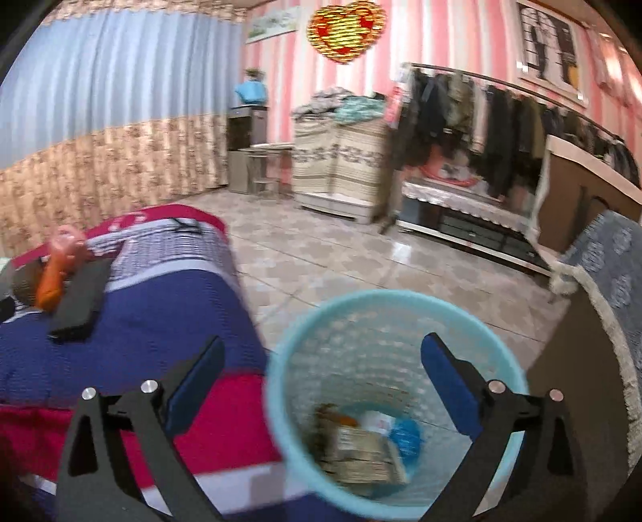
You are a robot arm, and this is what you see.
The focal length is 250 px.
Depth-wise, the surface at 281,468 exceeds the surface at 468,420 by 0.06 meters.
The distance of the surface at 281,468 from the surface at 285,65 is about 3.05 meters.
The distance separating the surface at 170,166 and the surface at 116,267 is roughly 2.51 meters.
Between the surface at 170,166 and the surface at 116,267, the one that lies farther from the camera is the surface at 170,166.
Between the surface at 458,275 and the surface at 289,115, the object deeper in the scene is the surface at 289,115.
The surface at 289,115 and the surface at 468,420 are 2.84 meters apart.
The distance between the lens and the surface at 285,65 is 2.06 meters.
